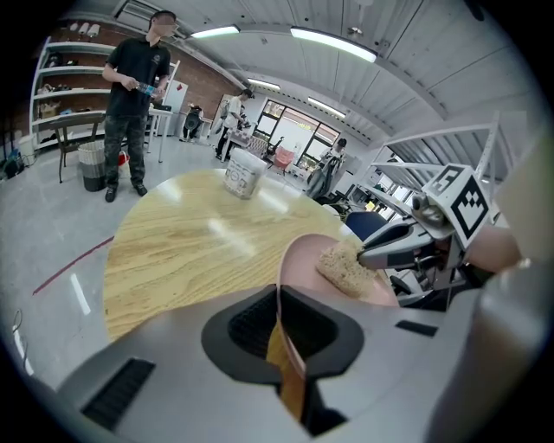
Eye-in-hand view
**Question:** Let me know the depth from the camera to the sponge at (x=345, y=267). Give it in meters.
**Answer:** 0.159

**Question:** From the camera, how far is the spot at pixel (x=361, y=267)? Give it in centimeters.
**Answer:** 15.6

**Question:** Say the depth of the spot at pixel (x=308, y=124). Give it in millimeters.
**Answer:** 4167

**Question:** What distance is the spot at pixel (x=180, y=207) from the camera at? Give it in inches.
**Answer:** 6.5

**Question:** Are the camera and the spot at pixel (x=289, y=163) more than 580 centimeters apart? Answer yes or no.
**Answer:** No.

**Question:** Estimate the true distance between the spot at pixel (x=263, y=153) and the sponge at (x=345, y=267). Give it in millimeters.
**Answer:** 3468

